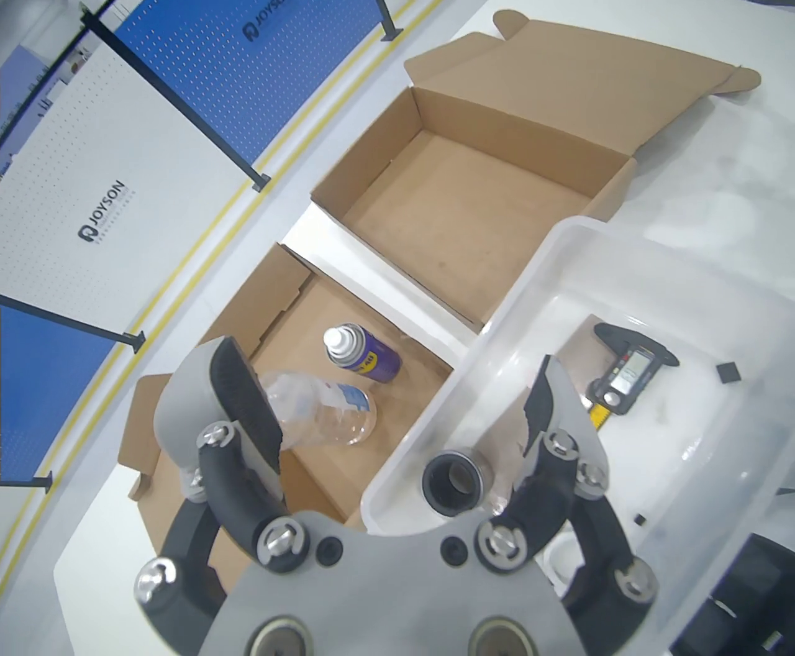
Operator: For a person facing the camera, which one is on their right, the digital caliper or the black cylindrical bushing?
Robot: the black cylindrical bushing
Operator: In image coordinates where x increases rightward, what sign, positive or negative, does the horizontal displacement from the black cylindrical bushing to the digital caliper have?
Robot: positive
Operator: Reading the picture as a north-up map, is the digital caliper further south than the black cylindrical bushing?
Robot: no
